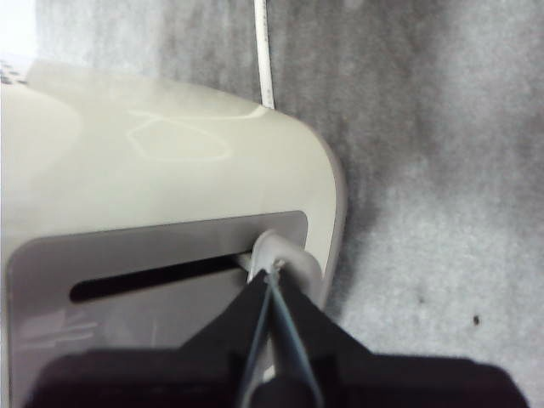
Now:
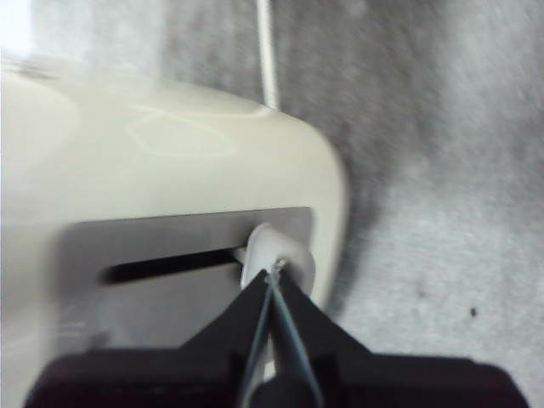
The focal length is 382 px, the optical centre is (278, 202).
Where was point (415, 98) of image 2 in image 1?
[414, 93]
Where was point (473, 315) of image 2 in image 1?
[477, 323]
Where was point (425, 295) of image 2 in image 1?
[425, 301]
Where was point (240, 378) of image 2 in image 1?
on the gripper
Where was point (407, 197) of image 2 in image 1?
[407, 198]
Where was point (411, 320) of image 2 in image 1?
[411, 328]
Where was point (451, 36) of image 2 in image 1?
[453, 28]
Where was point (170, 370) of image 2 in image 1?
on the gripper
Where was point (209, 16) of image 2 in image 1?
[206, 13]
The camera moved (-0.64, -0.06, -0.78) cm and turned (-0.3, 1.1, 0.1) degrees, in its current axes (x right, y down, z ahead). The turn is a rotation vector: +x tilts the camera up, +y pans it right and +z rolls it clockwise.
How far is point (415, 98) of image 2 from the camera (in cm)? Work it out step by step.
In image 1: (414, 93)
Lens distortion: small
With the camera's turn undone = (414, 93) rotated by (0.3, -1.1, -0.1) degrees = (406, 91)
Parallax in x = 406 − 415 = -9 px, too small to triangulate
Depth ≈ 17.6 cm
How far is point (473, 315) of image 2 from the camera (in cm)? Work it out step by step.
In image 1: (477, 323)
Lens distortion: small
With the camera's turn undone = (477, 323) rotated by (0.3, -1.1, -0.1) degrees = (468, 319)
Parallax in x = 468 − 473 = -5 px, too small to triangulate
Depth ≈ 16.6 cm
